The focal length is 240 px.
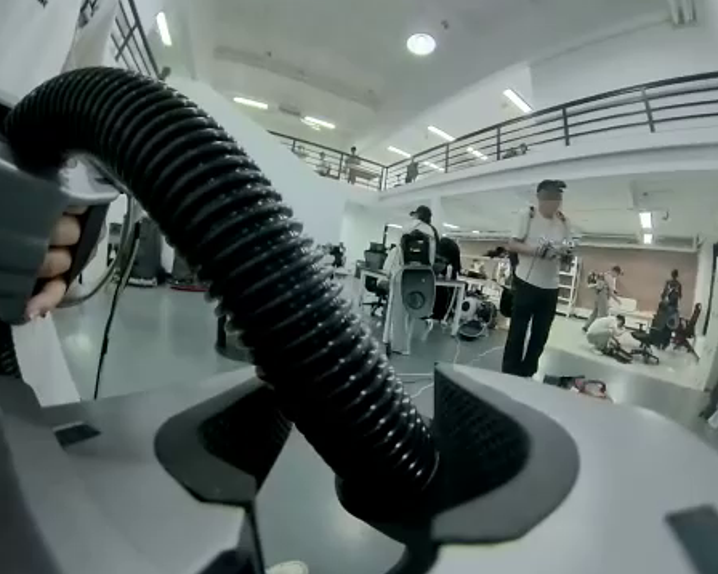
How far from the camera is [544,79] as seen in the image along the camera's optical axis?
2685mm

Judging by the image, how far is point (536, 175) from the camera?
2.978m

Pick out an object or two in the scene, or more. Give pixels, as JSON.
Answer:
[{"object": "hose", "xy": [270, 282]}]

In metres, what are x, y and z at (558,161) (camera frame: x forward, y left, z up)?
(2.581, -2.902, 1.698)

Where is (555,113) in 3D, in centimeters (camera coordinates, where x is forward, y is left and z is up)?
(263.7, -324.5, 268.7)

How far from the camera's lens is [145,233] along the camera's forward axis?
2.823 meters

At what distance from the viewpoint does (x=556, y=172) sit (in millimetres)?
2673

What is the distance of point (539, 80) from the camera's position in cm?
277.8

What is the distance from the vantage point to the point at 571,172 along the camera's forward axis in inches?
98.15

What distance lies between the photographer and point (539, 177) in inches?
115.57

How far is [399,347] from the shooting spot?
2551 mm
